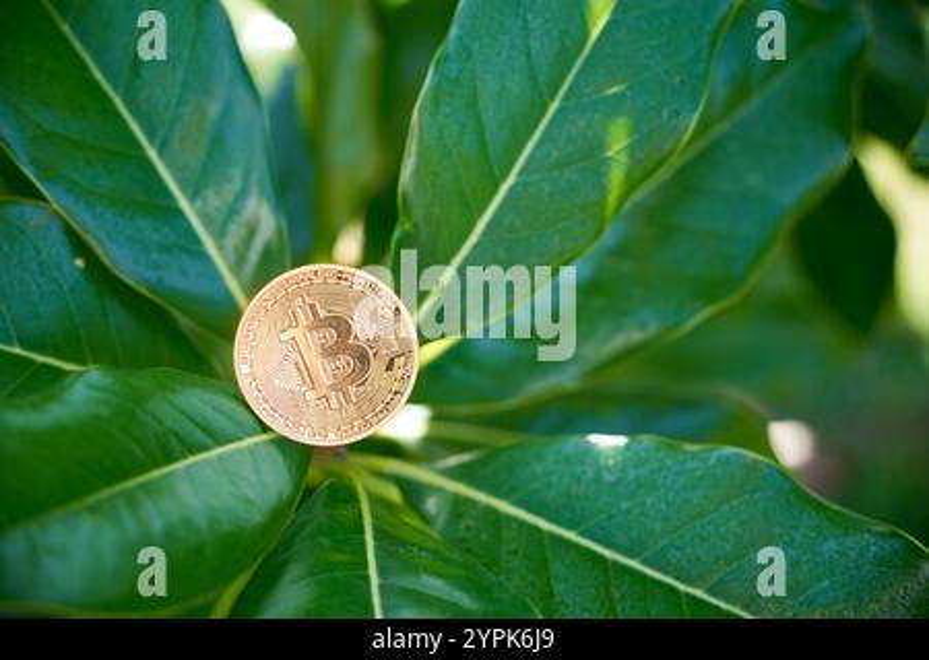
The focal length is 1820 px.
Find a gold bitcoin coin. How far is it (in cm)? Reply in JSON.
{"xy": [325, 355], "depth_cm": 40.1}
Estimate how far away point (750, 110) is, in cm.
47.0
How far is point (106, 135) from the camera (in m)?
0.406
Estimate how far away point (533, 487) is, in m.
0.412
